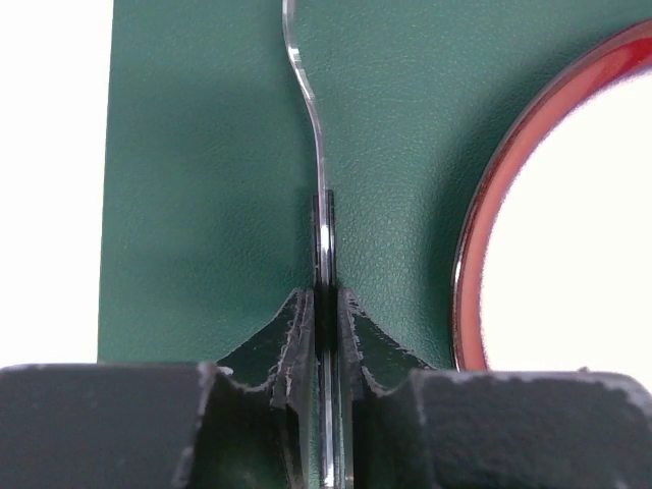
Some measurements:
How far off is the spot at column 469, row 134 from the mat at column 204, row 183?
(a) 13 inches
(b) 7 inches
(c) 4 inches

c

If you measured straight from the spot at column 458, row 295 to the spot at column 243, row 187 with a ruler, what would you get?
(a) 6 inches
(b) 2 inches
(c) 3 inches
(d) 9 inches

c

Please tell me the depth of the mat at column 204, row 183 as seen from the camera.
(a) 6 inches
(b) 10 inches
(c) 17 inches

a

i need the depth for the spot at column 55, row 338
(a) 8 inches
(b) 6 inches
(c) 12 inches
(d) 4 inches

b

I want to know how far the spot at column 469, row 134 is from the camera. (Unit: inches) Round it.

6 inches

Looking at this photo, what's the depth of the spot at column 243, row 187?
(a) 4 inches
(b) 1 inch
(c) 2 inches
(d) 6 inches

d

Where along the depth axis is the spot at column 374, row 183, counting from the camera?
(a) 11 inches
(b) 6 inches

b

